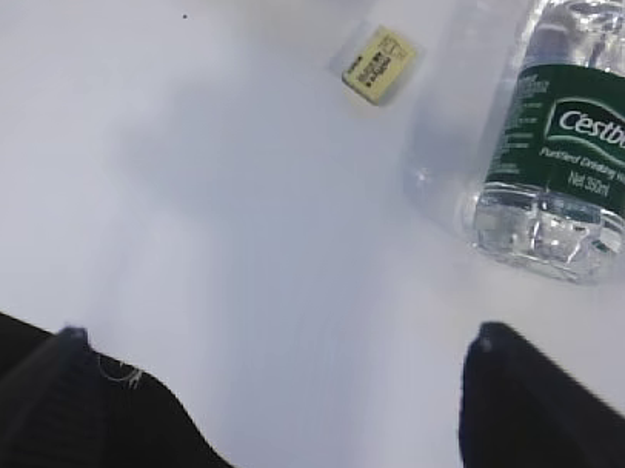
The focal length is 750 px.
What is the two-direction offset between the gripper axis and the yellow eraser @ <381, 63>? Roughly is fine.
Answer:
right: 55 mm; down: 23 mm
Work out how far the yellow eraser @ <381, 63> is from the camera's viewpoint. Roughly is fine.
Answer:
363 mm
